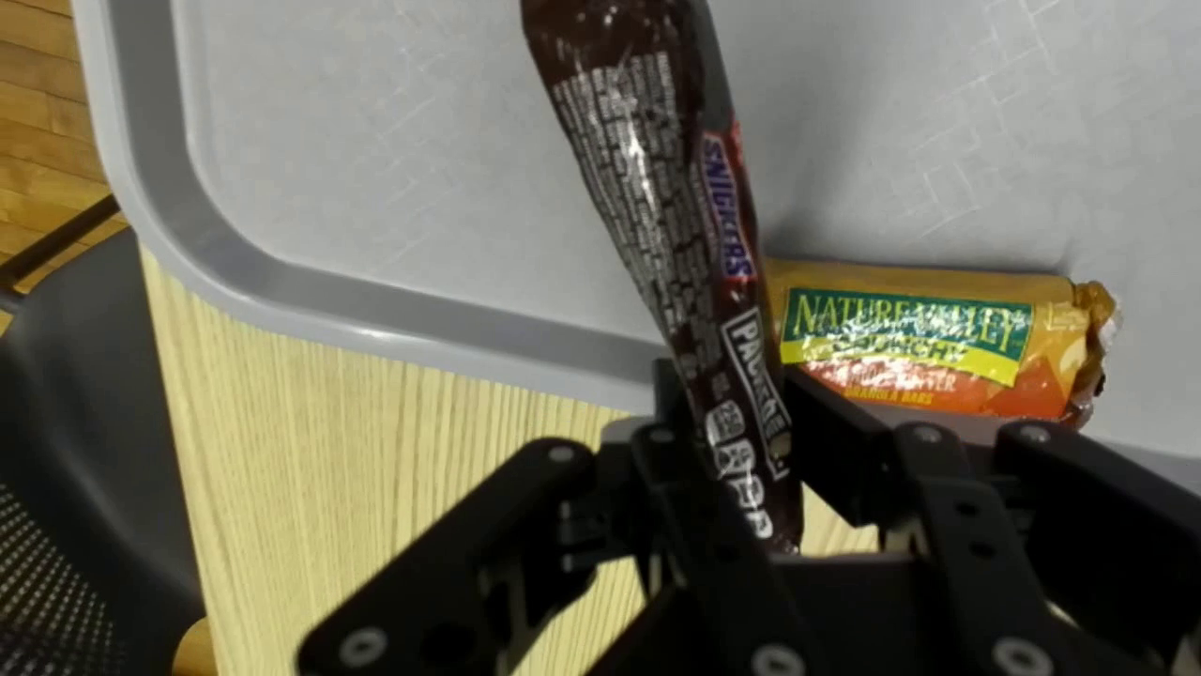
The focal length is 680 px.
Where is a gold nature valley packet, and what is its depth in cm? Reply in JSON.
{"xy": [981, 344], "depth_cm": 19.2}
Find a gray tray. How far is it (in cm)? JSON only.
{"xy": [340, 165], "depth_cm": 22.2}
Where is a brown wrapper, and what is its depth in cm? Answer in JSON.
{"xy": [627, 59], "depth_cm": 11.6}
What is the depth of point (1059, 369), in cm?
19.3
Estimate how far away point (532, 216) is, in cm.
22.1
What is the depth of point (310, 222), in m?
0.233
